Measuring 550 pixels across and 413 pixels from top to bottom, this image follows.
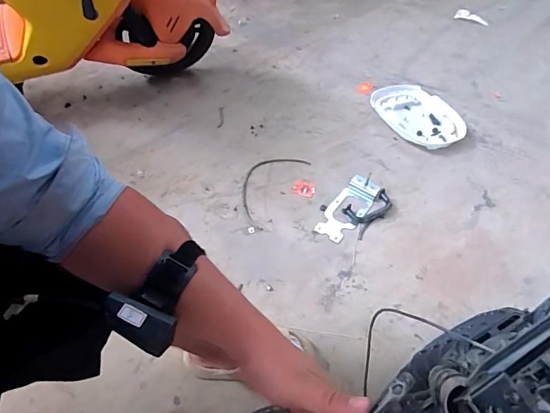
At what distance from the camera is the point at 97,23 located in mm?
1088

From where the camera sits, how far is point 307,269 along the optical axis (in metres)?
1.061

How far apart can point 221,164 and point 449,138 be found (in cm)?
80.6

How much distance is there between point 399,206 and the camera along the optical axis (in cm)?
122.5

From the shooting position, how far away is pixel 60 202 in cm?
34.5

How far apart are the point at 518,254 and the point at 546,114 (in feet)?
2.653

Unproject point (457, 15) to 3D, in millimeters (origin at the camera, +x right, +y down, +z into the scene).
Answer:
(961, -1008, 2129)

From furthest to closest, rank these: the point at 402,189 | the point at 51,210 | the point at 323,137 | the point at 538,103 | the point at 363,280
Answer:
the point at 538,103 > the point at 323,137 > the point at 402,189 > the point at 363,280 > the point at 51,210

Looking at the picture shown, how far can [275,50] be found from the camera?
1.715 metres

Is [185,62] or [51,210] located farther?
[185,62]

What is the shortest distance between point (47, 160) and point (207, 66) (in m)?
1.448

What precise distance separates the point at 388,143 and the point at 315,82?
40.7 centimetres

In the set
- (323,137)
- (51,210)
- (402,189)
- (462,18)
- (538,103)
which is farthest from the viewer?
(462,18)

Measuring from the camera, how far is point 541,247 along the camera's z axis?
107.4cm

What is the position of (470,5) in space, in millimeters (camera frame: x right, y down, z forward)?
(1027, -1058, 2124)

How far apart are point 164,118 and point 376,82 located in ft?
2.920

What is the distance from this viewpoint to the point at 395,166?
53.33 inches

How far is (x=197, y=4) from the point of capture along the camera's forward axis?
127.3 cm

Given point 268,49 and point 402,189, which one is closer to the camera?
point 402,189

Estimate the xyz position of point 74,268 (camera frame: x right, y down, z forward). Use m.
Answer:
(-0.199, 0.062, 0.397)

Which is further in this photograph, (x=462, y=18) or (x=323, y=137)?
(x=462, y=18)

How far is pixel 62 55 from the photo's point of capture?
1.153 meters

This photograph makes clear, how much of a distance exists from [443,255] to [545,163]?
630 mm
